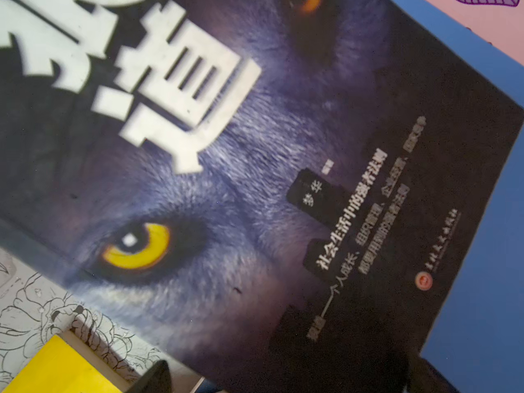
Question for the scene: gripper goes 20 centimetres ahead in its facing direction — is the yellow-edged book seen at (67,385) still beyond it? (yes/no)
no
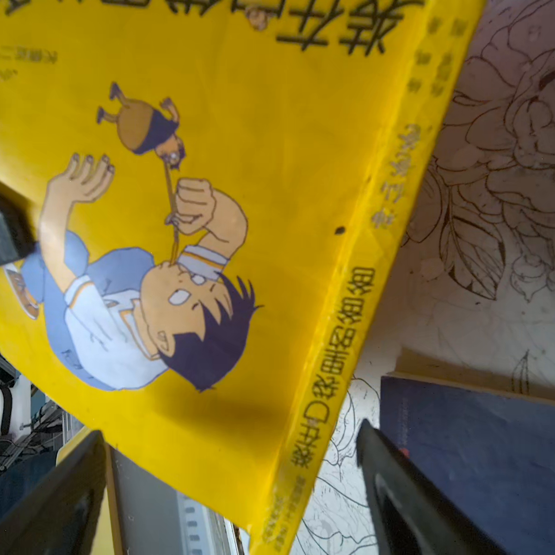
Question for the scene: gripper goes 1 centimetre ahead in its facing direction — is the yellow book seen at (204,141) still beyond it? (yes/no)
yes
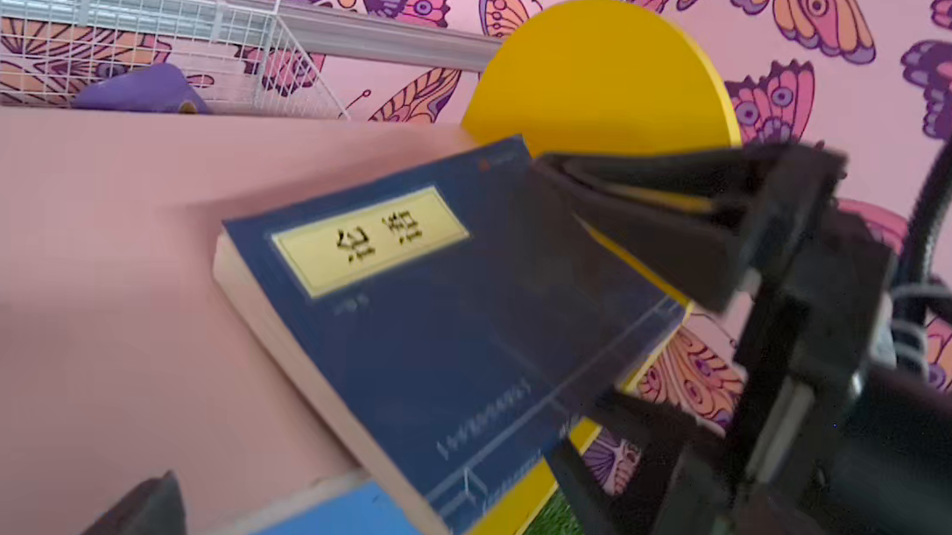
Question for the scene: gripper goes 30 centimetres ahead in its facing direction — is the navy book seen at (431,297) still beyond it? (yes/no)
no
